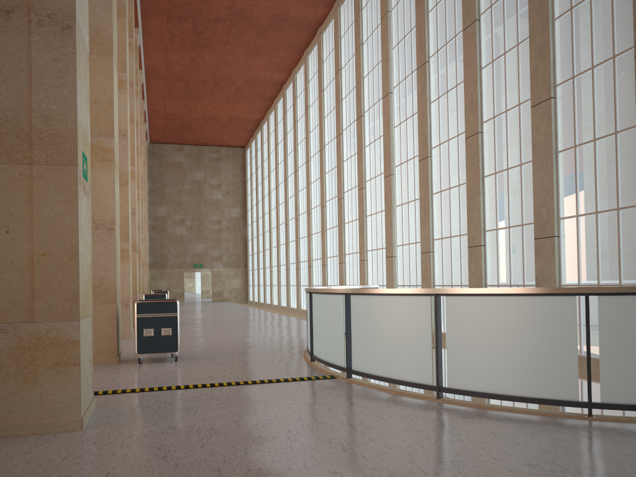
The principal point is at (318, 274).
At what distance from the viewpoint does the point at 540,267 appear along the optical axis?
1436cm

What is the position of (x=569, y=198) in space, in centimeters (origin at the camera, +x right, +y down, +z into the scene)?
(618, -187, 1348)

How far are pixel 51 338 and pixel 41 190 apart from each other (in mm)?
1956

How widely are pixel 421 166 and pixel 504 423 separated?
14868 millimetres

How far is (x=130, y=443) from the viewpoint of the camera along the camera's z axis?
21.8 ft

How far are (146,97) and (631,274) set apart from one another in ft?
136

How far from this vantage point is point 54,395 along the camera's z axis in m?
7.22

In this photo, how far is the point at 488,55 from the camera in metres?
16.7

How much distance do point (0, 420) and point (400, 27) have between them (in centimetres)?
2111

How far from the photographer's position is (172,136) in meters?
56.9

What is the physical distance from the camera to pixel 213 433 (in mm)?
6997

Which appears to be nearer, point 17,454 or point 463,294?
point 17,454

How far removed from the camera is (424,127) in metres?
20.4

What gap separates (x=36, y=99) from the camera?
23.7 ft

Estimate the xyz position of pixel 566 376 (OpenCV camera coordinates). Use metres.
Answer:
(3.41, 1.40, 7.56)

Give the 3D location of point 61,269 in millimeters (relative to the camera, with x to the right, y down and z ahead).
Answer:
(-3393, -70, 7279)

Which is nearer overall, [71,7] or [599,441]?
[599,441]

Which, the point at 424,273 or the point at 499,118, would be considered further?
the point at 424,273

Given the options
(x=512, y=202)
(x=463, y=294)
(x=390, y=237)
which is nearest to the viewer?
(x=463, y=294)

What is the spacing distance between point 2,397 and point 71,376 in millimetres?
837

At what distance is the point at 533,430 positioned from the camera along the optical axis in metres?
6.88

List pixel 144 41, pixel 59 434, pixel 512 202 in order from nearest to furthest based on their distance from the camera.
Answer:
pixel 59 434 < pixel 512 202 < pixel 144 41

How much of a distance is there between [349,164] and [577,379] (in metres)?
22.6
